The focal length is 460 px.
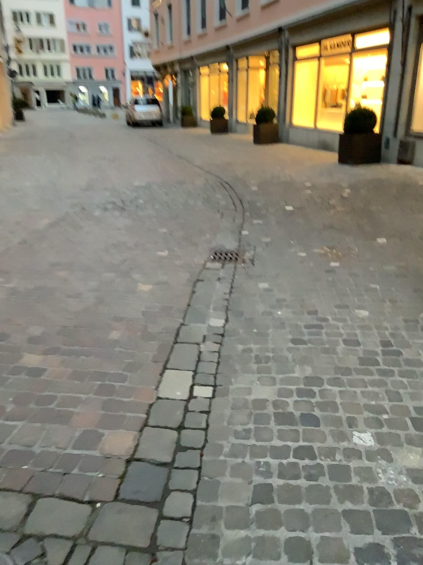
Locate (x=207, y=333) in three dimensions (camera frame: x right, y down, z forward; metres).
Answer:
(-0.02, 0.34, 2.79)

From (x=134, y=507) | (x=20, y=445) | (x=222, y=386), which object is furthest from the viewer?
(x=222, y=386)

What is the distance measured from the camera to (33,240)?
172 inches

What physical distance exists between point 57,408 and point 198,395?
2.08ft

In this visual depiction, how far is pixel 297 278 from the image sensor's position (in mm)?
3631

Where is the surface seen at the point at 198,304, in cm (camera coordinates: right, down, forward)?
(-8, 19, 318)

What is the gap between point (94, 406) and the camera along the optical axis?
6.79 ft

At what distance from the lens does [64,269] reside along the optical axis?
3.78m

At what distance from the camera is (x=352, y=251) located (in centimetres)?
421

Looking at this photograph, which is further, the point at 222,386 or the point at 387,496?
the point at 222,386

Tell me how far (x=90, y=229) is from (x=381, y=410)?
11.4 ft

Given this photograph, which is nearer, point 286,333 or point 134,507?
point 134,507

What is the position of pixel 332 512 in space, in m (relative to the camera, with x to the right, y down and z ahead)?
(0.39, 0.75, 1.49)

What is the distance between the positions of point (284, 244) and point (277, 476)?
2.94 metres

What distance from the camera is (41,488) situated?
1629mm

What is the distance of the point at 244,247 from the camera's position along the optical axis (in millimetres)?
4352

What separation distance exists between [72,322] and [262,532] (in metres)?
1.81

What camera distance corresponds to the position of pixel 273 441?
186 cm

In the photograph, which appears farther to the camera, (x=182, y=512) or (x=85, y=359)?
(x=85, y=359)

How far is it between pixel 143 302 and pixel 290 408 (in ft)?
4.76

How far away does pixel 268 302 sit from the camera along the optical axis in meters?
3.20

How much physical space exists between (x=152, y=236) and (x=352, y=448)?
126 inches

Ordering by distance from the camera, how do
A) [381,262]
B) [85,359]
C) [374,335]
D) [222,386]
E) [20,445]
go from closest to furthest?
[20,445] < [222,386] < [85,359] < [374,335] < [381,262]
